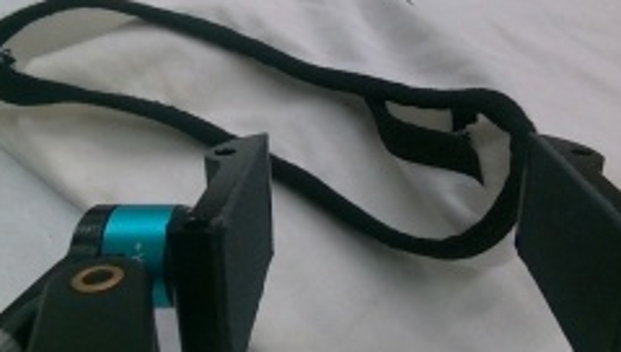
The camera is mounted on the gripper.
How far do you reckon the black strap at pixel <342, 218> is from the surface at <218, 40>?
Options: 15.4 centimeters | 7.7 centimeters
7.7 centimeters

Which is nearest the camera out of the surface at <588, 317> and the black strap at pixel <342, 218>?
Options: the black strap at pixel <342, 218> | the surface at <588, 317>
the surface at <588, 317>

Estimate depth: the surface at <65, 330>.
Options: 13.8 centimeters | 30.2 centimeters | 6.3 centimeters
6.3 centimeters

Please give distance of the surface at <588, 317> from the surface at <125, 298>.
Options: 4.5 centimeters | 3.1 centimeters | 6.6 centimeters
6.6 centimeters

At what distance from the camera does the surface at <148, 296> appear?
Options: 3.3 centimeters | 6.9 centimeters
6.9 centimeters

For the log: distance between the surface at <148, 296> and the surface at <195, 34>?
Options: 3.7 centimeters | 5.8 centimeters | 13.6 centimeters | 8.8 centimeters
13.6 centimeters

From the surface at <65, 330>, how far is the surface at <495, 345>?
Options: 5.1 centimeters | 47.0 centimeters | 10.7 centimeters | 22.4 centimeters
10.7 centimeters

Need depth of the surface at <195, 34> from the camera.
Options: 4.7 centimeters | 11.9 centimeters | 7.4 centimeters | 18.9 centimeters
18.9 centimeters

